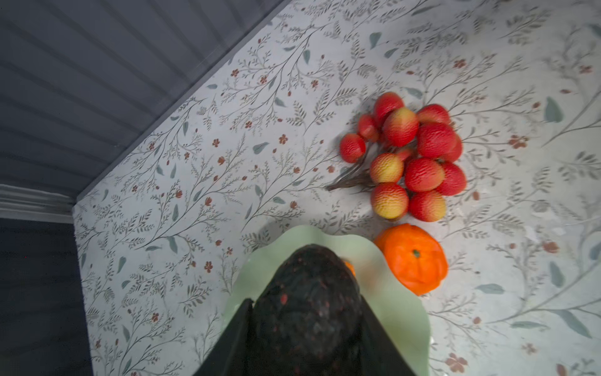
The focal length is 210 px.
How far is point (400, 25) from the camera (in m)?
0.34
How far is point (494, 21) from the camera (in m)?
0.30
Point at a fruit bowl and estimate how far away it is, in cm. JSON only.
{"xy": [395, 304], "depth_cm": 21.8}
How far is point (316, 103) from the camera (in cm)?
36.0
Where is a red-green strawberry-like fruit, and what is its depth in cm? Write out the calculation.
Pixel: (351, 143)
Edges: (340, 148), (365, 148)
Apparent size = 365 − 340 = 25 px
True size ≈ 3.4 cm
Distance = focal length × true size / apparent size = 210 × 3.4 / 25 = 28.6 cm
